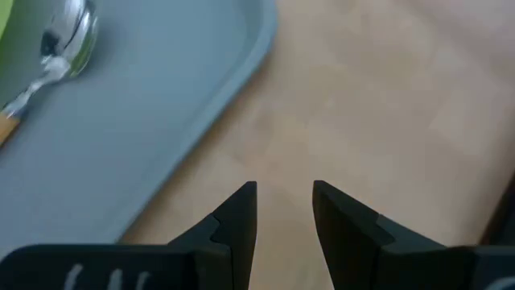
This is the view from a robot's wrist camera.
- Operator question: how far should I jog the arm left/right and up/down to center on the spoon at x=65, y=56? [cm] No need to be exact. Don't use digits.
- Left fifteen centimetres, up five centimetres
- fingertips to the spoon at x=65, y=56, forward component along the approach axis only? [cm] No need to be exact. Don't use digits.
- Ten centimetres
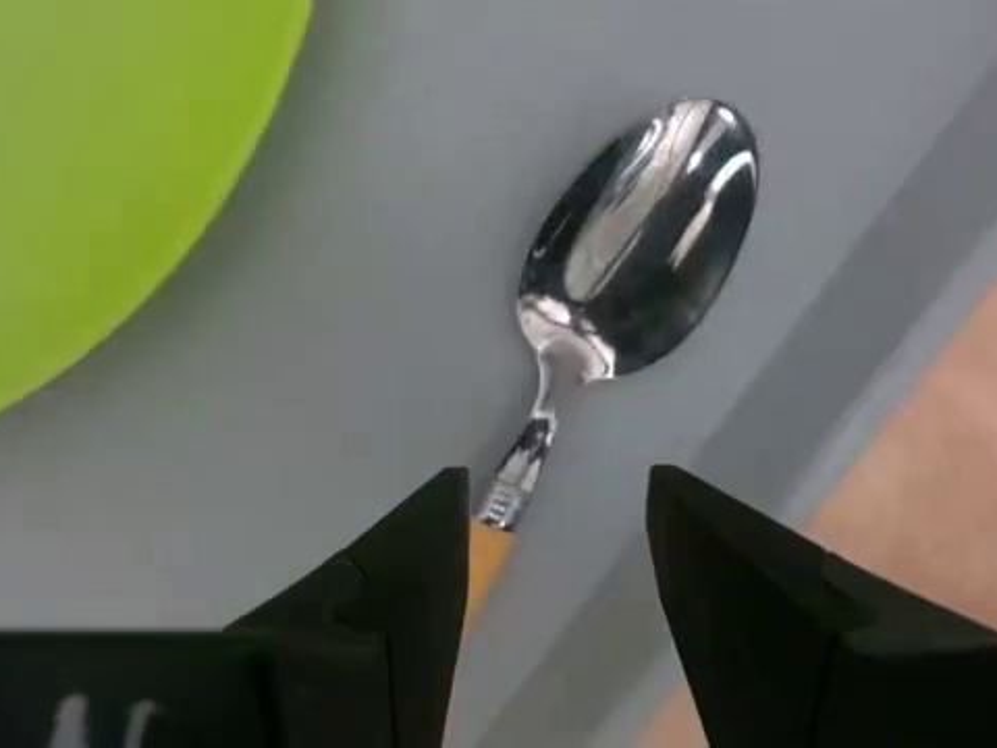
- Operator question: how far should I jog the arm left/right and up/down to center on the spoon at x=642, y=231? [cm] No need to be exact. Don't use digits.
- Right two centimetres, up three centimetres
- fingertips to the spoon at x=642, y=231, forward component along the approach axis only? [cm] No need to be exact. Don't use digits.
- Five centimetres
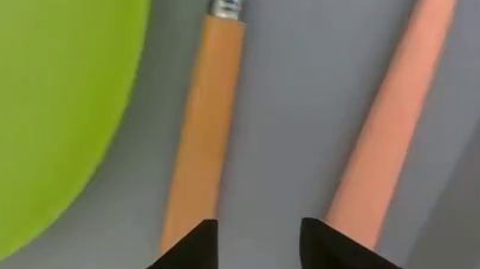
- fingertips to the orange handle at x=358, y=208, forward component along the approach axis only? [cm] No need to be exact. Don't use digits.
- Three centimetres
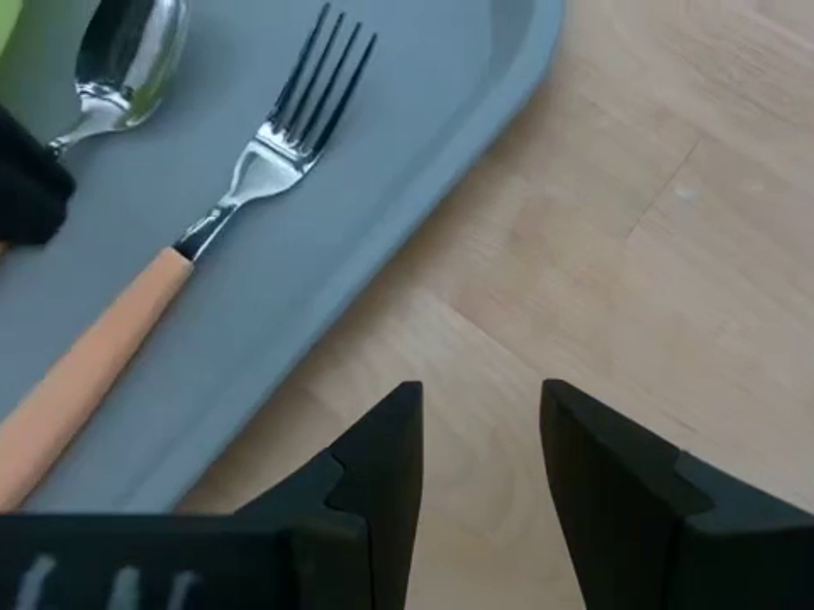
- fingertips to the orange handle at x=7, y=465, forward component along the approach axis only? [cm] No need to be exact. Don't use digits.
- Four centimetres
